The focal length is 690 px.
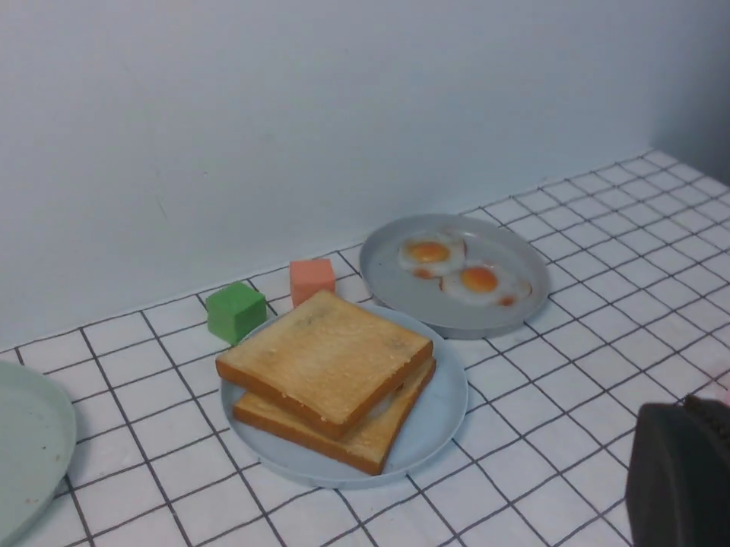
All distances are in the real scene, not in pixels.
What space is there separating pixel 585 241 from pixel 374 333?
0.332 m

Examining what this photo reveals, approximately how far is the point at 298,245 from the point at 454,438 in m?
0.268

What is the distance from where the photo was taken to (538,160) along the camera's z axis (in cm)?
82.8

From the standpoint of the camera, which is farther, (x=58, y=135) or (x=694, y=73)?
(x=694, y=73)

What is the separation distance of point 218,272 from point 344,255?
0.126 m

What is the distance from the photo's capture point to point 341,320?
54.9 cm

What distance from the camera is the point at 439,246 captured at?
27.70 inches

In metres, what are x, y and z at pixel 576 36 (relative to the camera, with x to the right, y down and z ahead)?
(0.232, -0.261, 0.745)

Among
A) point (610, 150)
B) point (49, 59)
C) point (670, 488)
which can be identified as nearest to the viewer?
point (670, 488)

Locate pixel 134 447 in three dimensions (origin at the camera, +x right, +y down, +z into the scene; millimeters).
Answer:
(-161, 122, 494)

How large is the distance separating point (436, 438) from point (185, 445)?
0.587ft

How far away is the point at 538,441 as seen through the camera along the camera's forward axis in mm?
516

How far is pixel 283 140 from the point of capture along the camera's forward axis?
611 millimetres

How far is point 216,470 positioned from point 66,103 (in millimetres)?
276

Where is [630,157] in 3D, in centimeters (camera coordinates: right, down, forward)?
(36.7, -16.1, 93.2)

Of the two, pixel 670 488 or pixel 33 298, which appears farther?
pixel 33 298

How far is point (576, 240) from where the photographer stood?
75.0cm

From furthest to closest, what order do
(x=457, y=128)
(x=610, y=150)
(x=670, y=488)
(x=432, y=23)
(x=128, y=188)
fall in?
(x=610, y=150) → (x=457, y=128) → (x=432, y=23) → (x=128, y=188) → (x=670, y=488)

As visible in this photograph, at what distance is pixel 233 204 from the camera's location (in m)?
0.619

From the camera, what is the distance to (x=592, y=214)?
79.8cm

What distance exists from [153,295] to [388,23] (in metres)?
0.316

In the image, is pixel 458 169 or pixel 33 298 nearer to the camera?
pixel 33 298

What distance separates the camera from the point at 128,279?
603 millimetres
